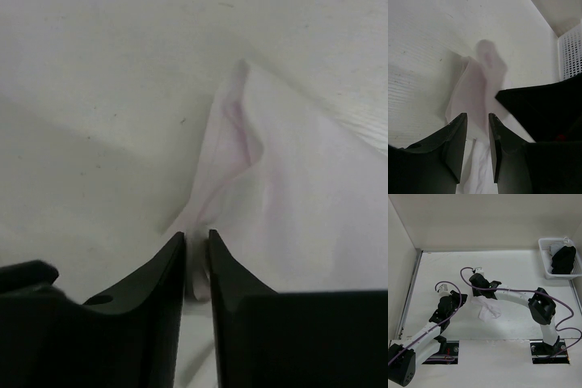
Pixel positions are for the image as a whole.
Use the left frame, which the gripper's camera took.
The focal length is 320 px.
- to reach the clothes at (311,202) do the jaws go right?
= Yes.
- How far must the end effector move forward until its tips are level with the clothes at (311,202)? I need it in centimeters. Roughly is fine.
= 5
